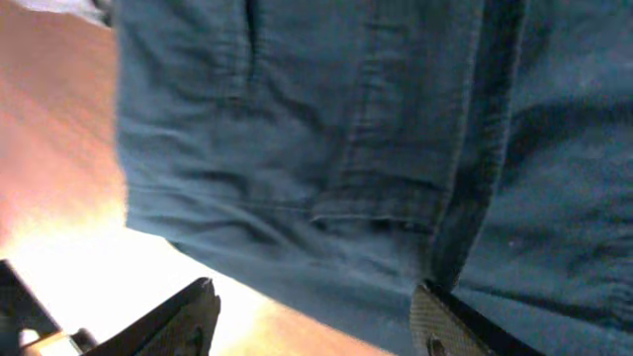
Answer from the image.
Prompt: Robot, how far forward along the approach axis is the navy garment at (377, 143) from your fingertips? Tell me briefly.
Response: 1.9 in in the pointing direction.

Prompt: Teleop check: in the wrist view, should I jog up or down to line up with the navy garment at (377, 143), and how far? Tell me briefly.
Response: Estimate: 1.2 in up.

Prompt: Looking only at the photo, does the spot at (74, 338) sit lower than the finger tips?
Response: Yes.

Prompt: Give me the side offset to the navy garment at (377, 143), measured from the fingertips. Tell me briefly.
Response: I'd say 1.0 in to the right.

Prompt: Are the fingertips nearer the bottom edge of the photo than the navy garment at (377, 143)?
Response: Yes.

